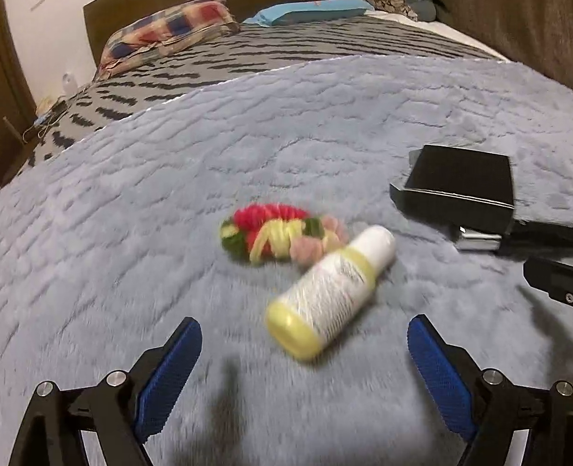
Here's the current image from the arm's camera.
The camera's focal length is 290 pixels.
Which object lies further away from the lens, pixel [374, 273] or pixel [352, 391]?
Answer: Pixel [374, 273]
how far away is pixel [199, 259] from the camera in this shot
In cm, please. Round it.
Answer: 18 cm
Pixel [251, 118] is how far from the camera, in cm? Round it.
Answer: 31 cm
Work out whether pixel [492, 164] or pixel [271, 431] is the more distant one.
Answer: Pixel [492, 164]
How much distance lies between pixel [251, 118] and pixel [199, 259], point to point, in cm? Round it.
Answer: 20 cm
